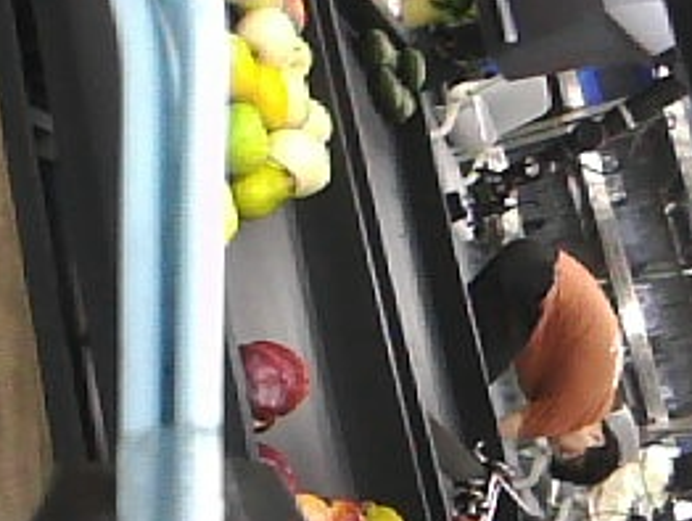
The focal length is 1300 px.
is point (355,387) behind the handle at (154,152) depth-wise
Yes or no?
yes
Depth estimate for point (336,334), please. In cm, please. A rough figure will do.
about 187 centimetres
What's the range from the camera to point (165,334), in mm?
about 108 millimetres
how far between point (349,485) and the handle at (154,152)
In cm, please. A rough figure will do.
about 175 centimetres
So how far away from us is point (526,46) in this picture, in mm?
about 3169 millimetres
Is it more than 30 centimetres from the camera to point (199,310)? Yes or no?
no
